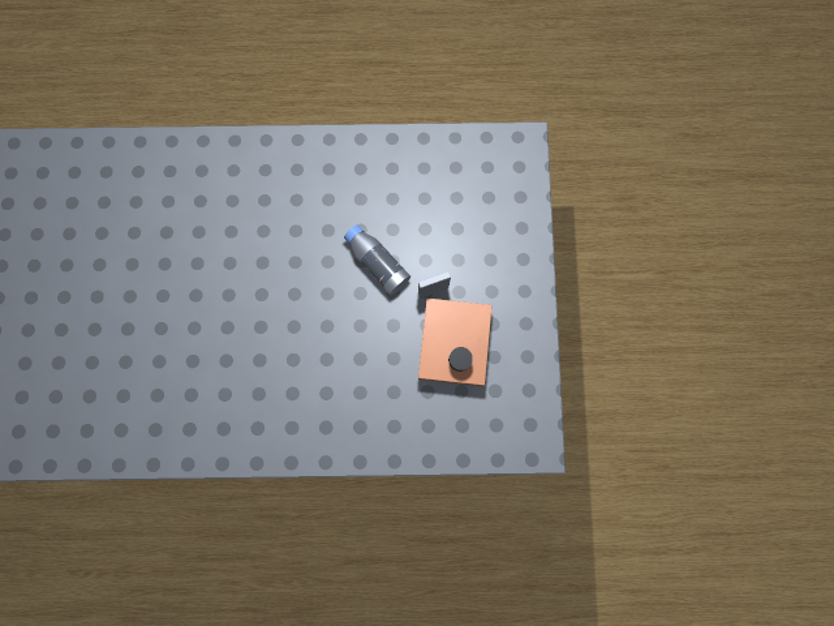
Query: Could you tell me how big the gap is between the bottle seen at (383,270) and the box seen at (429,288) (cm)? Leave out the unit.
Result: 2.3
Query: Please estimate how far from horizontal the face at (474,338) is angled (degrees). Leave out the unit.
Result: 0
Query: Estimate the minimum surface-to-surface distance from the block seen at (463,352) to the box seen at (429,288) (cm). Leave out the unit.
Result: 0.9
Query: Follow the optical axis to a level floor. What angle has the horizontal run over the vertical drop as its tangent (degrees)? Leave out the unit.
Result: 10
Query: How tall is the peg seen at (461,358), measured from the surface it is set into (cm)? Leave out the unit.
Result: 2.7
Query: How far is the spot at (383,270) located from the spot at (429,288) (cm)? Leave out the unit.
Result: 7.4
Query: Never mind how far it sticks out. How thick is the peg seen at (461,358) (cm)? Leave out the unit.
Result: 3.3
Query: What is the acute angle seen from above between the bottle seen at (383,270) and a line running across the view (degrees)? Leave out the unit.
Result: 48
